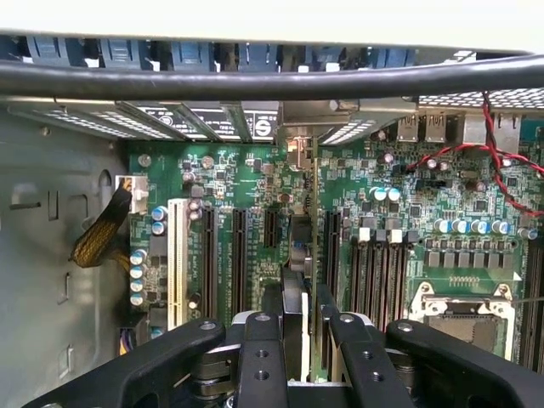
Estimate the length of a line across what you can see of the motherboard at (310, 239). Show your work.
True size ≈ 27.5 cm
Opposite edges: (130, 228), (527, 254)
Size in pixels = √((527 - 130)² + (254 - 228)²) = 398 px
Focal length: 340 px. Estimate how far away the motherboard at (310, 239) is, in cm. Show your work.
Distance = focal length · true size / size in pixels = 340 · 27.5 / 398 = 23.5 cm
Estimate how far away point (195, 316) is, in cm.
22.5
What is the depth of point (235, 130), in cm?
18.2
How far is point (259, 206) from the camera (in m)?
0.226
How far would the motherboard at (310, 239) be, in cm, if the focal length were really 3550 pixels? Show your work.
Distance = focal length · true size / size in pixels = 3550 · 27.5 / 398 = 245.3 cm
